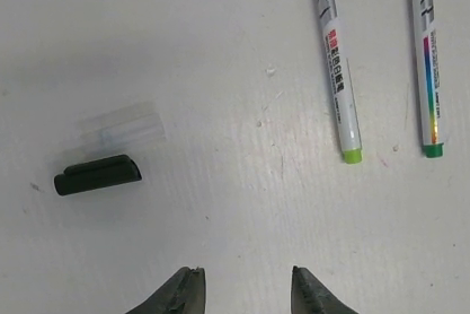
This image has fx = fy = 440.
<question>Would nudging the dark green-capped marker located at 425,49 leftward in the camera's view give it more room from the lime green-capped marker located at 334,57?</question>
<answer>no</answer>
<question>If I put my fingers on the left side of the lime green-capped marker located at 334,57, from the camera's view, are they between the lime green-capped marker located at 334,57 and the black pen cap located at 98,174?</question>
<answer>yes</answer>
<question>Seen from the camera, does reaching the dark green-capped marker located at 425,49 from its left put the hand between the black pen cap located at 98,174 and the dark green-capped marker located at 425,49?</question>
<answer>yes</answer>
